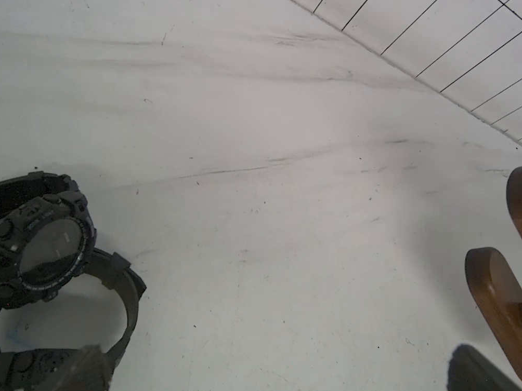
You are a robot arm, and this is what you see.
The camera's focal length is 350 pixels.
Query: If the robot's rightward approach in the camera view was meant to end in line with the chunky round-faced watch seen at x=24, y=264, which error did it make, overshot or stopped short?
Result: overshot
Query: Counting everything to the gripper's left as seen by the camera, is the chunky round-faced watch one of the things counted?
Result: yes
